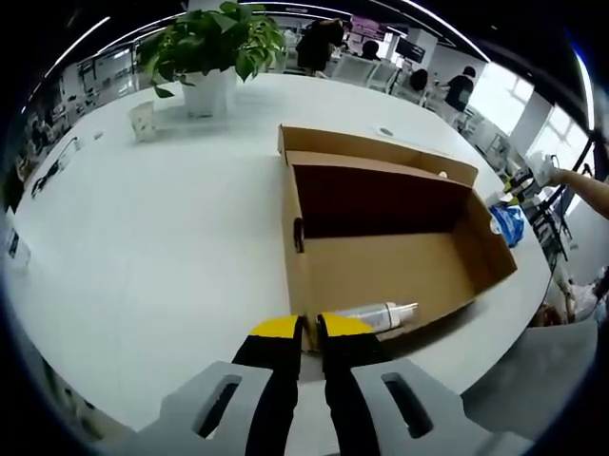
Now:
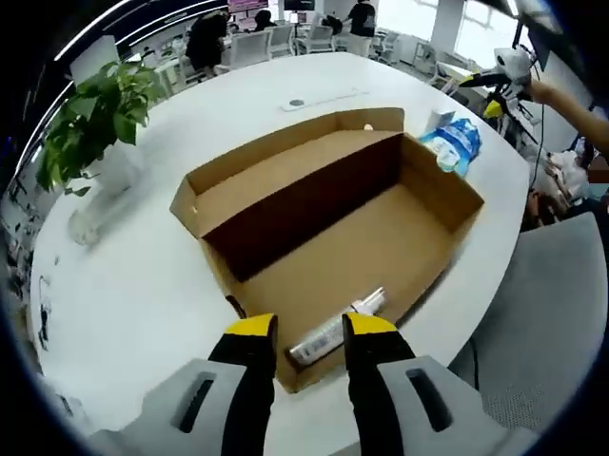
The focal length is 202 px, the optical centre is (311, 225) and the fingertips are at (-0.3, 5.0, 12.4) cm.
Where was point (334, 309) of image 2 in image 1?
[369, 301]
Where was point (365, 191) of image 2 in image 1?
[422, 222]
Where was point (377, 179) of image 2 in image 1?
[435, 217]
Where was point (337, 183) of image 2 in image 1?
[410, 198]
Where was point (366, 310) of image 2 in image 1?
[396, 316]
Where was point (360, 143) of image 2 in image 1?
[436, 177]
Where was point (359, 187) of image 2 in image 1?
[420, 214]
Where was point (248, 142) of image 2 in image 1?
[345, 134]
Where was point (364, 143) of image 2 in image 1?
[442, 179]
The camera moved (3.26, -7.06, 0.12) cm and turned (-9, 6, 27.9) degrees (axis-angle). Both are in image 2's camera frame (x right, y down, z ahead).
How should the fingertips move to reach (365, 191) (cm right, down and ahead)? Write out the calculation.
Same point in image 1: (422, 222)
Lens distortion: too large to triangulate
Depth ≈ 28.5 cm
Right of the camera ≈ 7.9 cm
Down from the camera ≈ -5.1 cm
Offset = (right, down, depth) − fingertips = (7.9, -5.1, 28.5) − (-0.3, 5.0, 12.4) = (8.2, -10.1, 16.1) cm
Is that point where the fingertips would close? no
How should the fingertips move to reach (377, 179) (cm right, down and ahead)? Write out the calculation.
Same point in image 1: (435, 217)
Lens distortion: too large to triangulate
Depth ≈ 28.1 cm
Right of the camera ≈ 9.7 cm
Down from the camera ≈ -6.9 cm
Offset = (right, down, depth) − fingertips = (9.7, -6.9, 28.1) − (-0.3, 5.0, 12.4) = (10.0, -11.9, 15.7) cm
Is that point where the fingertips would close? no
